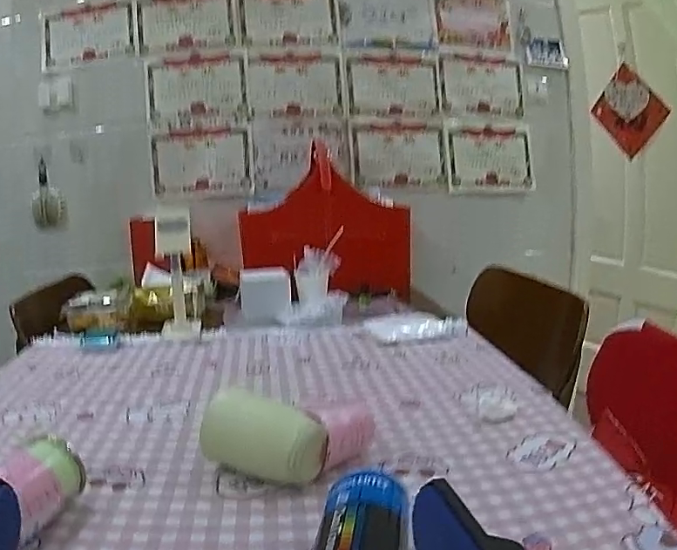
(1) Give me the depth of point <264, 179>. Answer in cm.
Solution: The depth is 142 cm.
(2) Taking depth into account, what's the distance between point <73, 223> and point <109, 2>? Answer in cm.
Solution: The distance is about 66 cm.
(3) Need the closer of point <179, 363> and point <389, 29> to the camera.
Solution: I'd say point <179, 363>.
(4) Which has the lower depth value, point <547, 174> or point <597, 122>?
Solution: Point <547, 174> is in front.
